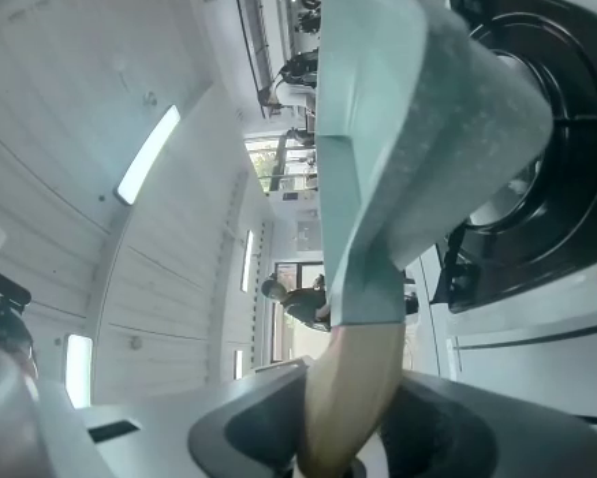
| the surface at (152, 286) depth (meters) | 2.05 |
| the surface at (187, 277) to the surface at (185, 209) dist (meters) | 0.90 |
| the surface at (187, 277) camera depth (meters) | 2.66 |
